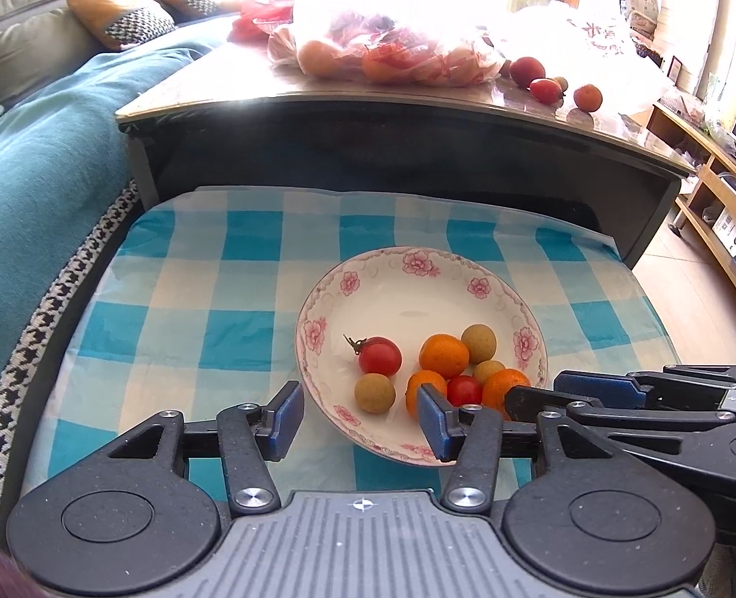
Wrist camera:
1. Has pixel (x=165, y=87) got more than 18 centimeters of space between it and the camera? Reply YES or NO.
YES
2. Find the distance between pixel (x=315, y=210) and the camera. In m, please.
Roughly 0.342 meters.
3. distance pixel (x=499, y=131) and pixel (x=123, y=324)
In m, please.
approx 0.366 meters
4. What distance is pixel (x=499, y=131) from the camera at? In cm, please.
It's roughly 28.8 centimeters from the lens.
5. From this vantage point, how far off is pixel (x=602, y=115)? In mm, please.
Somewhere near 336 millimeters.
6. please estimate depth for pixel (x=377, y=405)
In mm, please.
223 millimeters or so.
